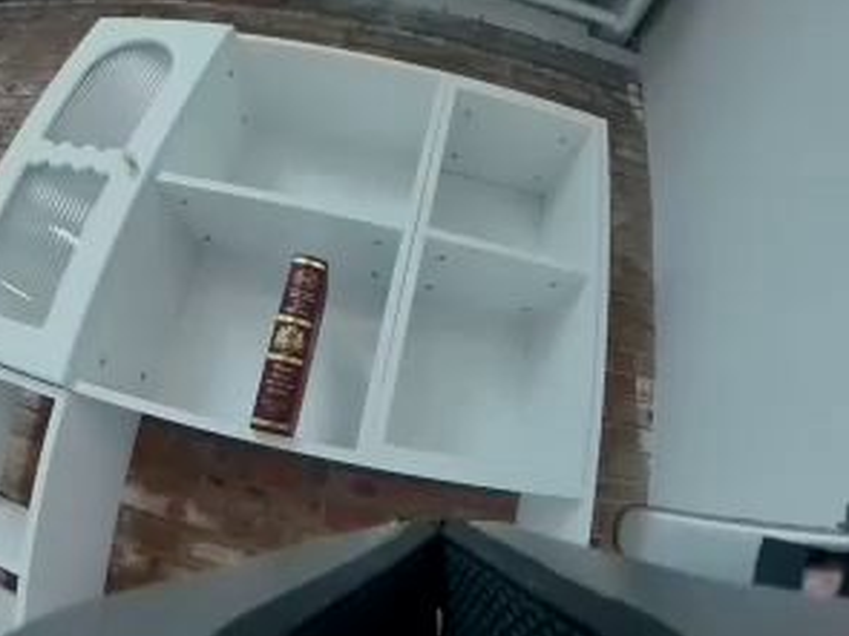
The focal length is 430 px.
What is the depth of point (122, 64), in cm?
60.5
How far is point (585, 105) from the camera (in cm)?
116.2
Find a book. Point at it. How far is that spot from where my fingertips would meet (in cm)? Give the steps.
Where the fingertips would meet: at (470, 511), depth ≈ 11.0 cm
Book: at (286, 343), depth ≈ 49.7 cm
Forward = object depth - fingertip depth = 49.7 - 11.0 = 38.7 cm
Right of the fingertips ≈ -19.0 cm
Down from the fingertips ≈ -1.5 cm
Straight-line distance = √(forward² + right² + down²) = √(38.7² + (-19.0)² + (-1.5)²) = 43.1 cm
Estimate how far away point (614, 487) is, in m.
0.849
